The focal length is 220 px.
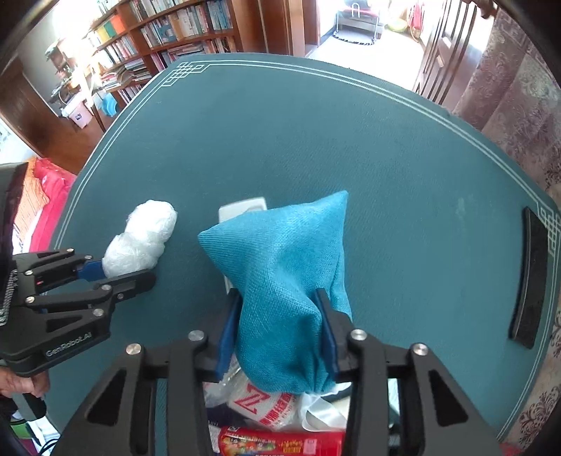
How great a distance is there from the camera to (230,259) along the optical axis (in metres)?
0.122

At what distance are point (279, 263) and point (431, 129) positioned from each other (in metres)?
0.260

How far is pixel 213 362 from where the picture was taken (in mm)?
71

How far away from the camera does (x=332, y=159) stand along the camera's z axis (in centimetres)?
20.0

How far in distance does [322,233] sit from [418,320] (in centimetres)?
12.3

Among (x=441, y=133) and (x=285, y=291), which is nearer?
(x=285, y=291)

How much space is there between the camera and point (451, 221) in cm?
16.7

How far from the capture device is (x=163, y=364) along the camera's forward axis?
68 mm

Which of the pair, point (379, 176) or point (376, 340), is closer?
point (376, 340)

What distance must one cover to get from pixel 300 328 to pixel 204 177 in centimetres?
17.9

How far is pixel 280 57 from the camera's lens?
26.4cm

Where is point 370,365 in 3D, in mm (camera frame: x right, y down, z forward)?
(34, 45, 63)

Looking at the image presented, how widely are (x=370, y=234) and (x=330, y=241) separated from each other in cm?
6.3

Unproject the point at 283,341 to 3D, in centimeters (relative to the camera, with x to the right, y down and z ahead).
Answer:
(0.4, 5.2, 10.3)

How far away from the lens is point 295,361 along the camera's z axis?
0.346ft

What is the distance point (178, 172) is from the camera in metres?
0.222

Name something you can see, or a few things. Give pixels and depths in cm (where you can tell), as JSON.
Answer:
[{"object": "teal cloth pouch", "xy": [288, 280], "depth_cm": 11.0}, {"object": "dark bar", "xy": [531, 276]}]

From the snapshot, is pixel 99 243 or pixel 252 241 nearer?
pixel 252 241
